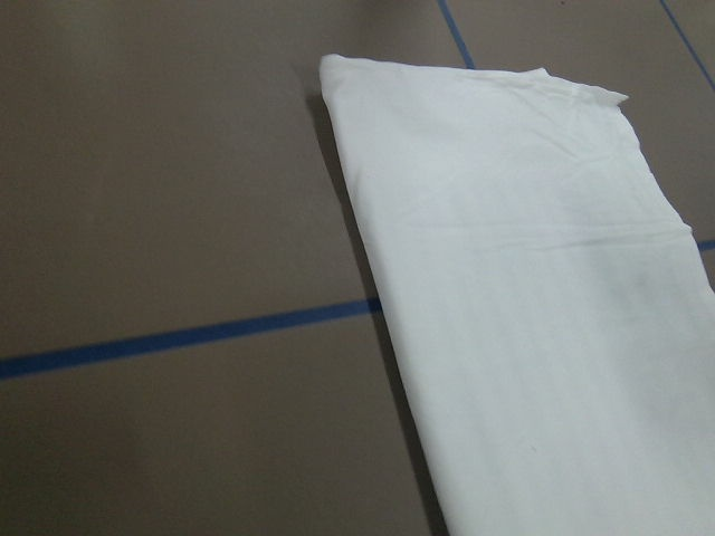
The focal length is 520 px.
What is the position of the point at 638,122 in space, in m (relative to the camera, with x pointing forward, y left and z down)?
(0.537, -0.290, -0.154)

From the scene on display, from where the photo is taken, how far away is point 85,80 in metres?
0.328

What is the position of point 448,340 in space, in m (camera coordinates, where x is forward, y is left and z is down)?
(0.338, -0.059, 0.045)

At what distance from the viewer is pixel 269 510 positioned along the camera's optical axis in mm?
260

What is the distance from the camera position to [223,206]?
0.324 metres

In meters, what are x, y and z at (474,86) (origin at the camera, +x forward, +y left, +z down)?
(0.464, -0.104, -0.165)

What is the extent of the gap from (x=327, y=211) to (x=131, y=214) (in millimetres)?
121

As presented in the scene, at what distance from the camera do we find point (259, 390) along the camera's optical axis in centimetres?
28.3

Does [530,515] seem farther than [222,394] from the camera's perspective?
Yes

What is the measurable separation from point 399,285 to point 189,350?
0.137m

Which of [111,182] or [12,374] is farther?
[111,182]

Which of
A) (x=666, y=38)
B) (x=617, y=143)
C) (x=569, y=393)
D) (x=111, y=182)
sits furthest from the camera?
(x=666, y=38)

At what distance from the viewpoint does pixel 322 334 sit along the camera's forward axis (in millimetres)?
310

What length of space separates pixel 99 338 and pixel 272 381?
9.1 cm

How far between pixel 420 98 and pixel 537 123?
12.2cm

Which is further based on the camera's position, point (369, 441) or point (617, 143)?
point (617, 143)

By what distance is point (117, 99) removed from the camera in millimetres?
330

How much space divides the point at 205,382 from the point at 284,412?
1.78 inches

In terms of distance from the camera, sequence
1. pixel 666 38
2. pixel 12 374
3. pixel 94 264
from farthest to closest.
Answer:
1. pixel 666 38
2. pixel 94 264
3. pixel 12 374

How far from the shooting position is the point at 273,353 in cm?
29.4

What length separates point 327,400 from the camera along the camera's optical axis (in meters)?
0.294

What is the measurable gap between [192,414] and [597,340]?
0.288 metres

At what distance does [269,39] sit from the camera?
0.401 meters
